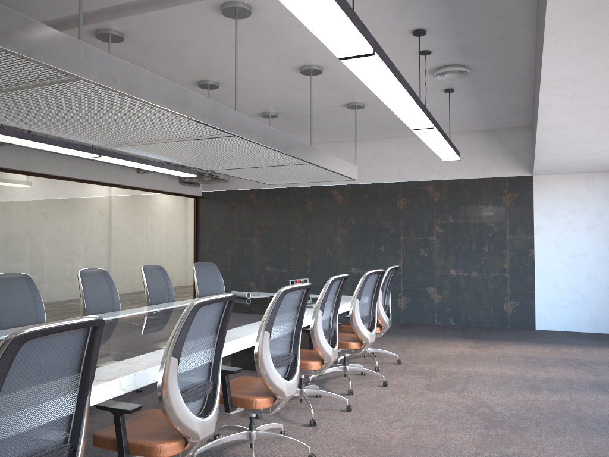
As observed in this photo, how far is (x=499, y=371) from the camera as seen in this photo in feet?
19.2

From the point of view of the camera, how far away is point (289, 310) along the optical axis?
347cm

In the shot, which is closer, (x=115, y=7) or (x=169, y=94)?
(x=169, y=94)

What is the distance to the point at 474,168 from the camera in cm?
910

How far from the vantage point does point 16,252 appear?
7.31 metres

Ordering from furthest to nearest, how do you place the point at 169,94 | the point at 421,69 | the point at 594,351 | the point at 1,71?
the point at 594,351, the point at 421,69, the point at 169,94, the point at 1,71

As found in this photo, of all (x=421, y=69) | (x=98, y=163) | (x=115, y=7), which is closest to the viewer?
(x=115, y=7)

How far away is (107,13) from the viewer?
395 centimetres

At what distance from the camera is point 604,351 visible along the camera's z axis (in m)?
6.85

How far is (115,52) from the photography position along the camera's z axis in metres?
5.32

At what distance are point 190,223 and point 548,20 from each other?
9.20 m

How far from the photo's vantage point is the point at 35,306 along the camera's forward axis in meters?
4.69

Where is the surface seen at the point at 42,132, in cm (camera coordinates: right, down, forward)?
(-206, -76, 415)

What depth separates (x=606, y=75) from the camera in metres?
3.56

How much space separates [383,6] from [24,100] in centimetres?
280

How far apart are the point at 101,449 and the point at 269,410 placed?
126 centimetres

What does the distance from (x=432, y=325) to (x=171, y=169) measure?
5.07m

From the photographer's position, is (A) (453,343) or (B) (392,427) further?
(A) (453,343)

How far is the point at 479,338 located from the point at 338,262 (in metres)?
3.07

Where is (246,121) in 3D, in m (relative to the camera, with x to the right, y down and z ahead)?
(-0.49, -0.90, 4.43)

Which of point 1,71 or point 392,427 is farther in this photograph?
point 392,427

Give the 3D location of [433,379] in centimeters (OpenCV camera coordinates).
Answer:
(134, 157, 547)

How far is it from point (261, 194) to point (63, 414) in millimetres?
8851
